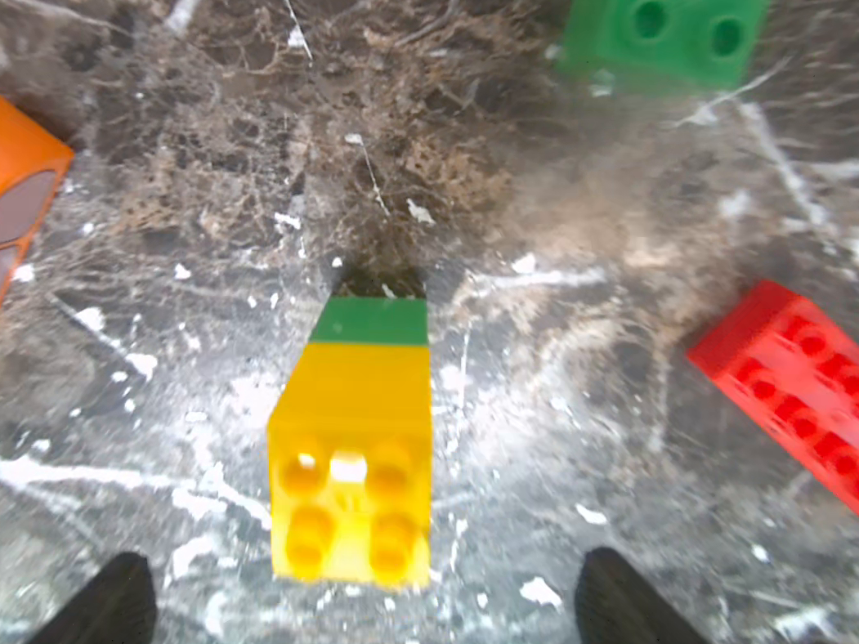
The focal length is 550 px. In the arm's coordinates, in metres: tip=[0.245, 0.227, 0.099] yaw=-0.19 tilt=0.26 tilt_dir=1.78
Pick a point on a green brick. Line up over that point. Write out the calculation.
Green brick: at (360, 319)
Where the gripper would land: (375, 540)
Gap right in the picture ≈ -0.009 m
Gap up in the picture ≈ 0.022 m
Picture right, in the arm's axes = (cos(yaw), sin(yaw)) = (cos(-0.19), sin(-0.19)) = (0.982, -0.189)
Picture up, in the arm's axes = (-sin(yaw), cos(yaw)) = (0.189, 0.982)
Move = gap right × picture right + gap up × picture up = -0.009 × (0.982, -0.189) + 0.022 × (0.189, 0.982) = (-0.005, 0.023) m
Target = tip + move = (0.245, 0.227) + (-0.005, 0.023) = (0.240, 0.250) m
Length of the move = √((-0.005)² + 0.023²) = 0.024 m
Lined up already (within 0.02 m)? 0.024 ≥ 0.02, so no
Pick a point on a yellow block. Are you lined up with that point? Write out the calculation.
Yellow block: at (349, 427)
Where the gripper would land: (375, 540)
Gap right in the picture ≈ -0.005 m
Gap up in the picture ≈ 0.019 m
Picture right, in the arm's axes = (cos(yaw), sin(yaw)) = (cos(-0.19), sin(-0.19)) = (0.982, -0.189)
Picture up, in the arm's axes = (-sin(yaw), cos(yaw)) = (0.189, 0.982)
Move = gap right × picture right + gap up × picture up = -0.005 × (0.982, -0.189) + 0.019 × (0.189, 0.982) = (-0.001, 0.020) m
Target = tip + move = (0.245, 0.227) + (-0.001, 0.020) = (0.244, 0.247) m
Length of the move = √((-0.001)² + 0.020²) = 0.02002 m
Lined up (within 0.02 m)? 0.02002 ≥ 0.02, so no
